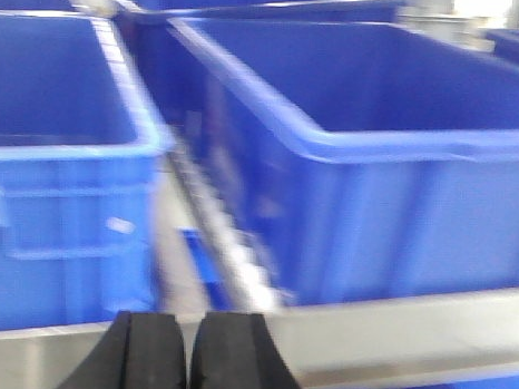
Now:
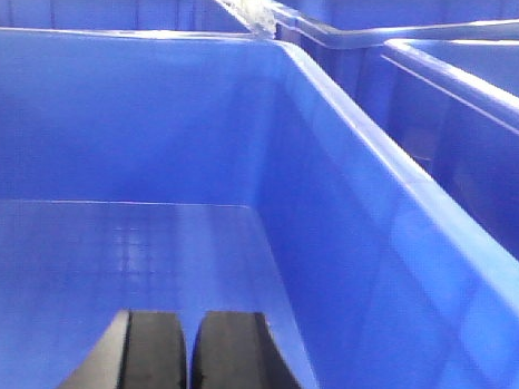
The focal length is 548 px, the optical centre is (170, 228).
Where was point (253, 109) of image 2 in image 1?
[83, 65]
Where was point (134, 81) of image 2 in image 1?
out of view
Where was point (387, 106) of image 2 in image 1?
[180, 64]
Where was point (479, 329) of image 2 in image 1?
[132, 137]
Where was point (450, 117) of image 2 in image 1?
[199, 65]
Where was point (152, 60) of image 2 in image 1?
[8, 31]
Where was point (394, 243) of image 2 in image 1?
[121, 117]
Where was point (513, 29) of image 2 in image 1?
[268, 11]
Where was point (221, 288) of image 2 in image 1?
hidden
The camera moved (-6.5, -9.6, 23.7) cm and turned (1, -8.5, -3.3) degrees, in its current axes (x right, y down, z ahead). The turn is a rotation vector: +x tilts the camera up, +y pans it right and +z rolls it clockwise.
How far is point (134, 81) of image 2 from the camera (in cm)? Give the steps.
Match in image 1: out of view, so can't triangulate
Depth ≈ 47.4 cm
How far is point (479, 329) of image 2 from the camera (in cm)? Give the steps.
Match in image 1: (132, 137)
Lens distortion: small
Corrected for the turn = (132, 137) rotated by (-1, 8.5, 3.3) degrees = (218, 147)
Disparity in x = 218 − 479 = -261 px
Pixels from centre = 218 − 170 = 48 px
Depth = (focal length × move right − pixels from centre × move ahead) / disparity = (548 × (-6.5) − 48 × 23.7) / (-261) = (-3562 − 1137.6) / (-261) = -4699.6 / (-261) = 18.0 cm
